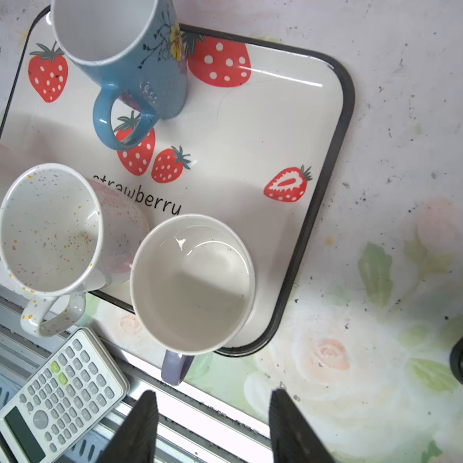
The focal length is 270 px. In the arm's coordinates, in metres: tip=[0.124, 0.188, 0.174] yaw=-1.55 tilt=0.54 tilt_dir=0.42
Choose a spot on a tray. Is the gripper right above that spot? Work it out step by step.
Tray: at (256, 133)
Spot straight below the gripper: (248, 314)
Gap right in the image ≈ 0.008 m
Gap up in the image ≈ 0.162 m
Image right, in the arm's axes = (cos(yaw), sin(yaw)) = (cos(-1.55), sin(-1.55)) = (0.021, -1.000)
Image up, in the arm's axes = (-sin(yaw), cos(yaw)) = (1.000, 0.021)
Move = gap right × image right + gap up × image up = 0.008 × (0.021, -1.000) + 0.162 × (1.000, 0.021) = (0.162, -0.005) m
New position = tip + move = (0.124, 0.188) + (0.162, -0.005) = (0.286, 0.183) m
Length of the move = √(0.162² + (-0.005)²) = 0.162 m
Lined up (within 0.02 m)? 0.162 ≥ 0.02, so no
